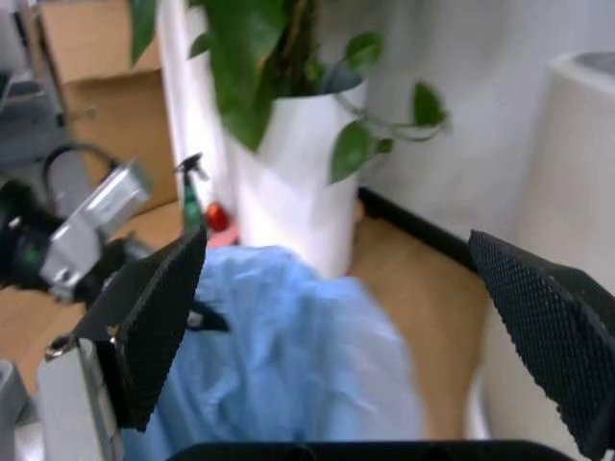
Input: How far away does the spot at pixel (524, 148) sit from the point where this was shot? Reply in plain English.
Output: Close to 74.3cm.
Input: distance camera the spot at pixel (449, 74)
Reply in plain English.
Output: About 83.7cm from the camera.
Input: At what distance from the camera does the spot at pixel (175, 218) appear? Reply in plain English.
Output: About 121.0cm.
